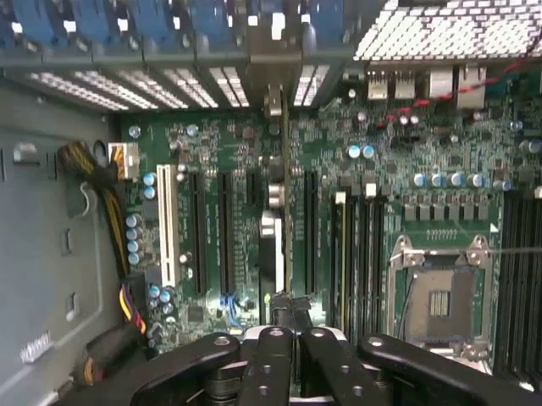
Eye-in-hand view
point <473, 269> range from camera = 24.0cm
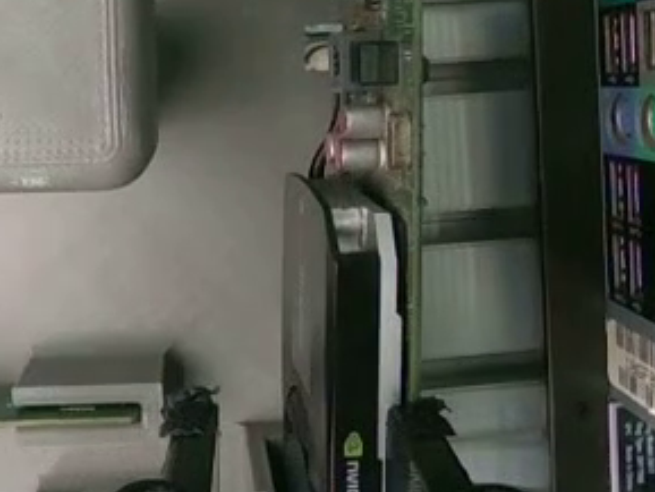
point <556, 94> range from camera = 22.3cm
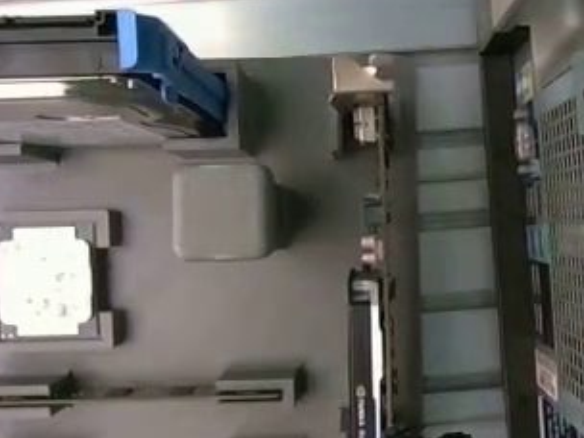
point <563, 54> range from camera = 27.6cm
